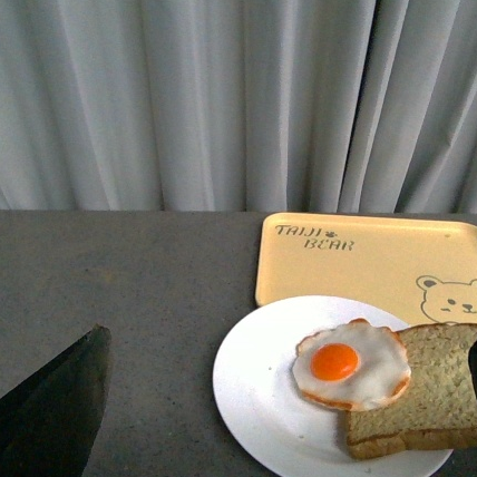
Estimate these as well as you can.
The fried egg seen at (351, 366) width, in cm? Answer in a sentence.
The fried egg seen at (351, 366) has a width of 9.5 cm.
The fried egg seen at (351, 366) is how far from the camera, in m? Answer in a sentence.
The z-distance from the camera to the fried egg seen at (351, 366) is 0.369 m.
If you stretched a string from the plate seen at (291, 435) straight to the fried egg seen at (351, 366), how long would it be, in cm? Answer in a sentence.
In the real scene, the plate seen at (291, 435) and the fried egg seen at (351, 366) are separated by 7.4 cm, point to point.
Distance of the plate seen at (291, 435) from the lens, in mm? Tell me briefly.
The plate seen at (291, 435) sits 351 mm from the camera.
